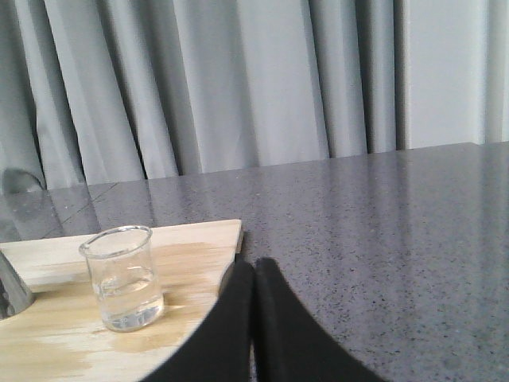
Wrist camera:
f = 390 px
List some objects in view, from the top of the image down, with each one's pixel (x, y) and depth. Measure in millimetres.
- gray curtain: [91, 91]; 721 mm
- clear glass cup: [127, 290]; 271 mm
- silver metal container: [16, 297]; 319 mm
- wooden cutting board: [63, 337]; 277 mm

